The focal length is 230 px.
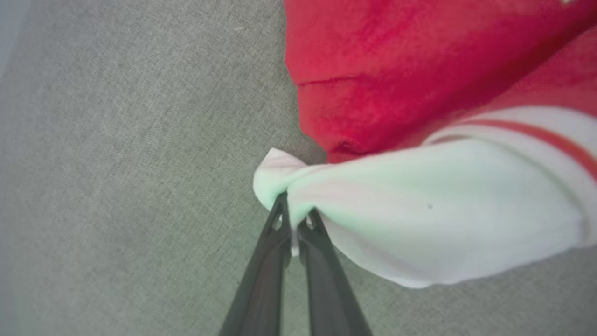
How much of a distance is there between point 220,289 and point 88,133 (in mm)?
133

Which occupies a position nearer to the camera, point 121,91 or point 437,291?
point 437,291

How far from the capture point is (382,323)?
11.5 cm

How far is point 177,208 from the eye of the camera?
0.427 ft

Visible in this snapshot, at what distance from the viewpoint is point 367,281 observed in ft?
0.368

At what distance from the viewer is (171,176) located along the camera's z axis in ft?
0.423

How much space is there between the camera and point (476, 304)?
0.352ft

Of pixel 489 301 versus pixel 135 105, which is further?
pixel 135 105

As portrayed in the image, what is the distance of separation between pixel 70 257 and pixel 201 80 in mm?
172

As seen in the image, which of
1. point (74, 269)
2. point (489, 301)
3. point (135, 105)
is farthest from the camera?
point (74, 269)

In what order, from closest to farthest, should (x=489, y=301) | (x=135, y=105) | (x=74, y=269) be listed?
(x=489, y=301) → (x=135, y=105) → (x=74, y=269)

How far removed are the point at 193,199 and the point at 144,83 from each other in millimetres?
74

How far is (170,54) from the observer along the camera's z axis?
12.4 centimetres

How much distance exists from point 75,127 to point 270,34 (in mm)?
151

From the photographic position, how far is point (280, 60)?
108 millimetres

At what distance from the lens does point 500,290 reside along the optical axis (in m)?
0.105

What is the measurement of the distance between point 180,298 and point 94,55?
0.164 meters

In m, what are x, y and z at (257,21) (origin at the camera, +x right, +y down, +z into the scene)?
(-0.020, -0.067, 0.109)

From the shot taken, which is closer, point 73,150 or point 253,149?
point 253,149

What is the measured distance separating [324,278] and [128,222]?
0.140 m

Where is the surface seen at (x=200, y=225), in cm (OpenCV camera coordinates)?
(-5.4, 3.6, 12.7)

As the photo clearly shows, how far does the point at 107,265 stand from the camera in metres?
0.150

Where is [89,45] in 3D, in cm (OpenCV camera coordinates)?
(-13.7, -7.6, 14.2)
